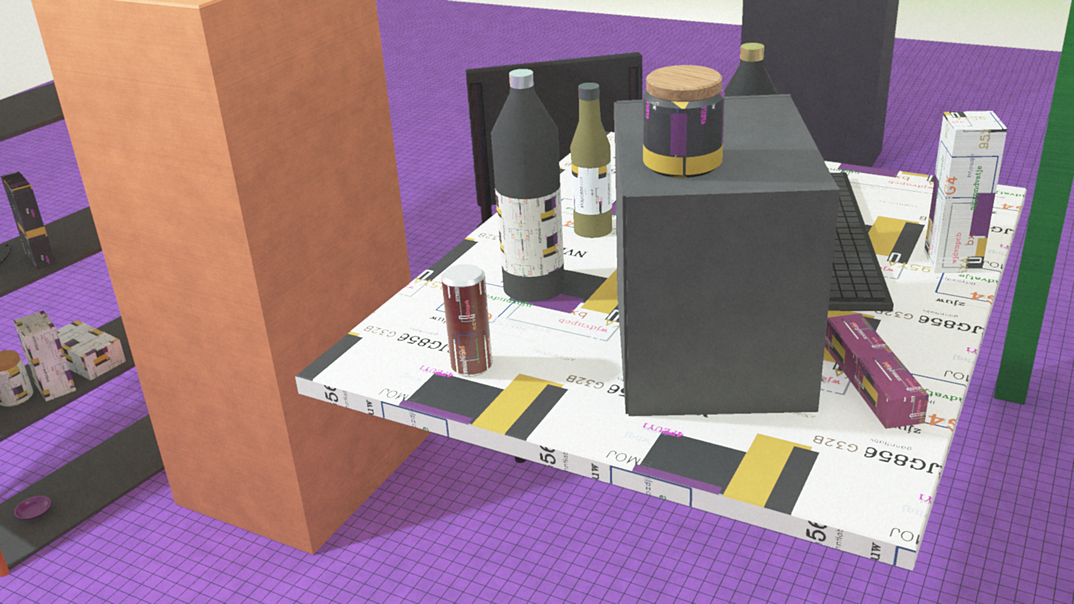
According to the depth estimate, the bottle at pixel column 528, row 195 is 1.4 m from the camera.
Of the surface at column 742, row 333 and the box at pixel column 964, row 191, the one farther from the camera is the box at pixel column 964, row 191.
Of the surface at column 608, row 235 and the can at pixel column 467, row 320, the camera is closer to the can at pixel column 467, row 320.
